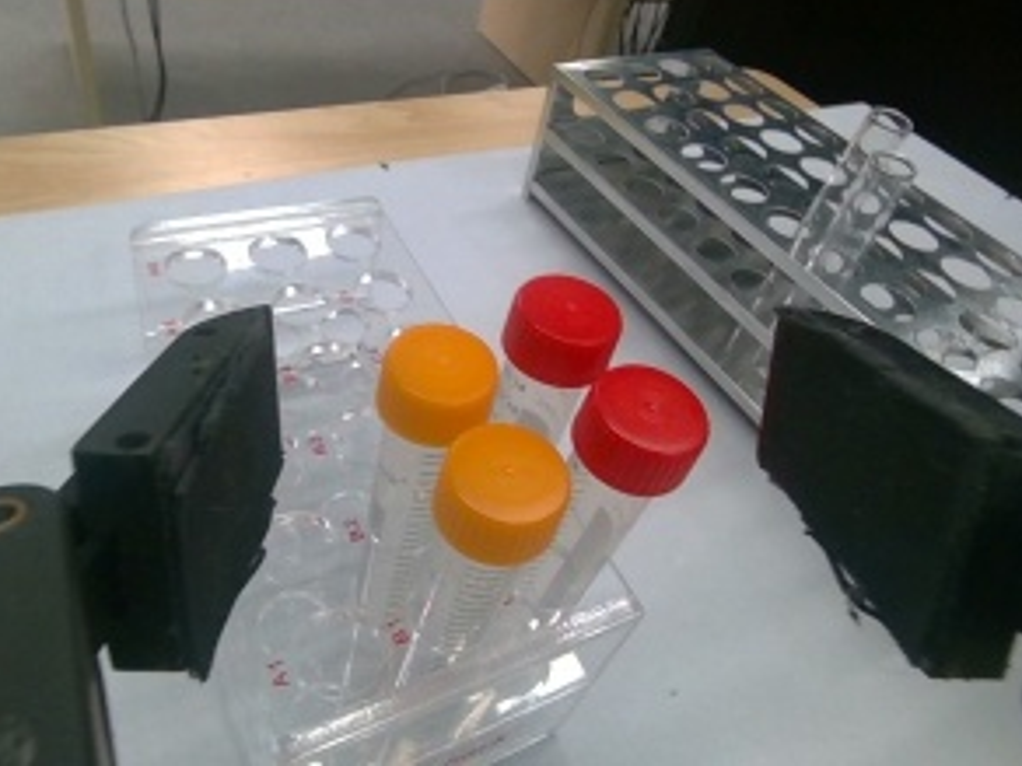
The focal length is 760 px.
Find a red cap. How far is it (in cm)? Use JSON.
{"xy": [642, 414], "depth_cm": 12.3}
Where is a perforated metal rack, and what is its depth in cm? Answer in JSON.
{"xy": [684, 162], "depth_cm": 30.3}
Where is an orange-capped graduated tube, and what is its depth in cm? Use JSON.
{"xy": [435, 383], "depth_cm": 13.0}
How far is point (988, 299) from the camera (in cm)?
26.4
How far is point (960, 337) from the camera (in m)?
0.244
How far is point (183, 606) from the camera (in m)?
0.068
